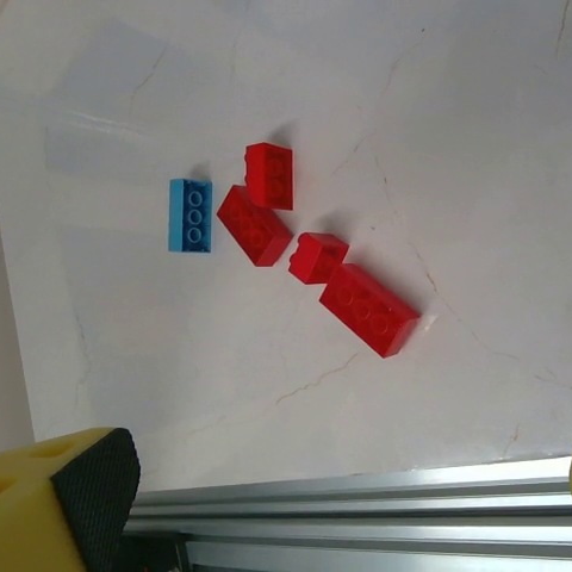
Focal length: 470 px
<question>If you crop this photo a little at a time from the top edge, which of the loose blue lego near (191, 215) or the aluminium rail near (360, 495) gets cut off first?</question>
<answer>the loose blue lego</answer>
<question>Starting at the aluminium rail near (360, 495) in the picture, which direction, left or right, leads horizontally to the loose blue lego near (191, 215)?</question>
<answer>left</answer>
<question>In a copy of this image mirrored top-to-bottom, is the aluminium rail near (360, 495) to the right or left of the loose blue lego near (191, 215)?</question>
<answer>right</answer>
